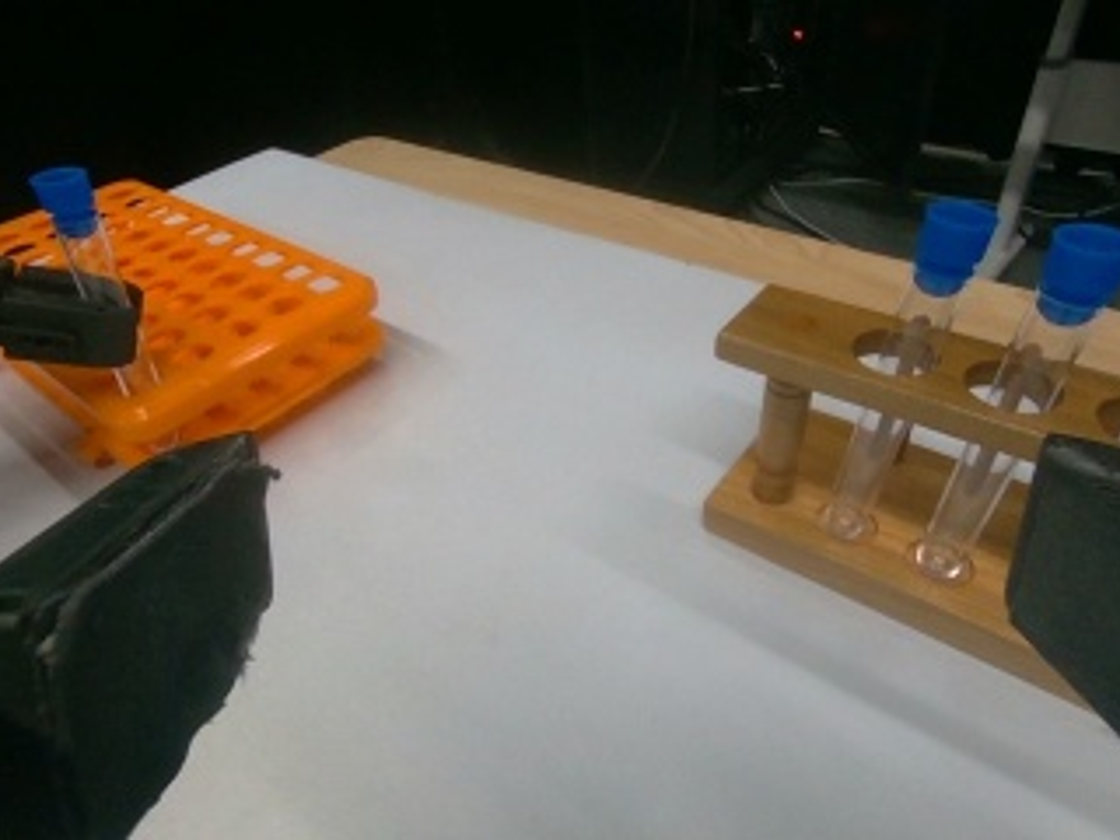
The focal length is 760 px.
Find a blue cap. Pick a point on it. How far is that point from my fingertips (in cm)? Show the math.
Where the fingertips would meet: at (619, 463), depth ≈ 11.2 cm
Blue cap: at (960, 222), depth ≈ 17.8 cm
Ahead = object depth - fingertip depth = 17.8 - 11.2 = 6.6 cm
Right of the fingertips ≈ 8.6 cm
Down from the fingertips ≈ -5.3 cm
Total distance = √(ahead² + right² + down²) = √(6.6² + 8.6² + (-5.3)²) = 12.1 cm
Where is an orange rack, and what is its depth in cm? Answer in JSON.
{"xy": [257, 313], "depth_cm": 32.9}
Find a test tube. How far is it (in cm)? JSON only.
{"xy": [1086, 264], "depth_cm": 16.5}
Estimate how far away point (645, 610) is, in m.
0.251
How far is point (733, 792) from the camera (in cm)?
20.3
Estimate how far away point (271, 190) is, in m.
0.561
